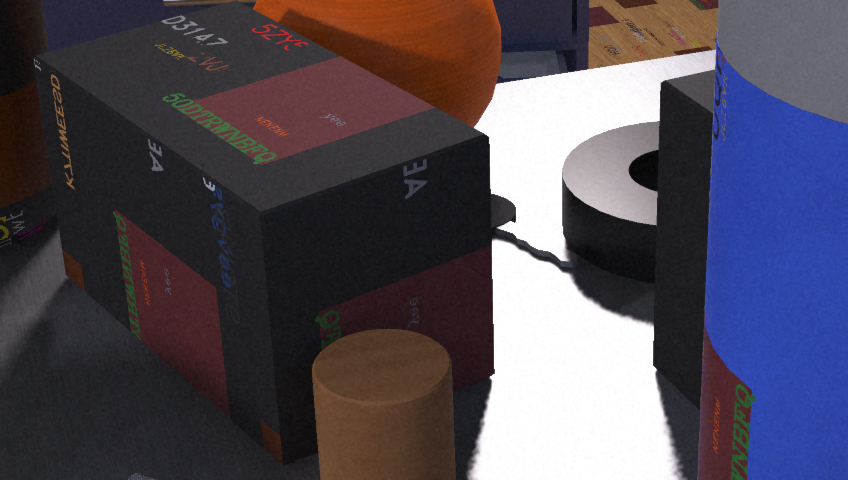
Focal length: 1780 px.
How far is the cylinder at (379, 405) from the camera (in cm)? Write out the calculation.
Real size ~ 3.2 cm
Edges: (315, 408), (452, 403)
Size in pixels = sqrt((452 - 315)**2 + (408 - 403)**2) = 137 px
Distance from the camera = focal length * real size / size in pixels = 1780 * 3.2 / 137 = 41.6 cm
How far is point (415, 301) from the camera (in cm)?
44.6
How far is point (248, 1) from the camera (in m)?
1.730
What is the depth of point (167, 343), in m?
0.479
